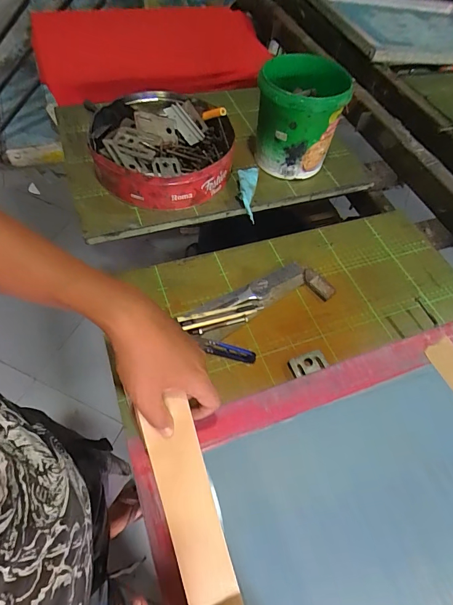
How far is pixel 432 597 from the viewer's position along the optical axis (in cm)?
33.7

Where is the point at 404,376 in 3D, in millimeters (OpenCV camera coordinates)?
(230, 96, 454)

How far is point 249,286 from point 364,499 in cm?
31.7

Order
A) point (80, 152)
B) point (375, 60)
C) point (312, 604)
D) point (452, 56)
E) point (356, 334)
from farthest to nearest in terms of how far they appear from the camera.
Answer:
point (452, 56), point (375, 60), point (80, 152), point (356, 334), point (312, 604)

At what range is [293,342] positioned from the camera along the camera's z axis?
1.684 feet

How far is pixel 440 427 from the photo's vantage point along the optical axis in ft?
1.381

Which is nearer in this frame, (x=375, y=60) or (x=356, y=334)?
(x=356, y=334)

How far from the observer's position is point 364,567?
0.352 meters

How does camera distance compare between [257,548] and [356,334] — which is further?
[356,334]

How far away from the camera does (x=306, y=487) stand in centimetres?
38.6

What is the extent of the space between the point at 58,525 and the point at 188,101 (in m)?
0.711

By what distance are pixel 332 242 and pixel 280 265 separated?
11.6cm

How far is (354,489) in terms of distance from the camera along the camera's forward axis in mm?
384

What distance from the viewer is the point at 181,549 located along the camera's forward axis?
0.329 m

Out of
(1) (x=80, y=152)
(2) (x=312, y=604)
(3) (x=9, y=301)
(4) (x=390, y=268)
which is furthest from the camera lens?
(3) (x=9, y=301)

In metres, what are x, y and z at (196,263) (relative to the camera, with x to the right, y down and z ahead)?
(-0.049, -0.064, 0.577)

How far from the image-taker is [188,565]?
1.069ft

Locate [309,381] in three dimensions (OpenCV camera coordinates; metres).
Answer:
(0.105, 0.100, 0.446)

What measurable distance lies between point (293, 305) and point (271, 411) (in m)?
0.187

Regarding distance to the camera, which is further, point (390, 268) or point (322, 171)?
point (322, 171)

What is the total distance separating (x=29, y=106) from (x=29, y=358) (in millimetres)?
1556

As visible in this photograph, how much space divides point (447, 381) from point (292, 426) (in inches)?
8.86

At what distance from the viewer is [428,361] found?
1.539 feet
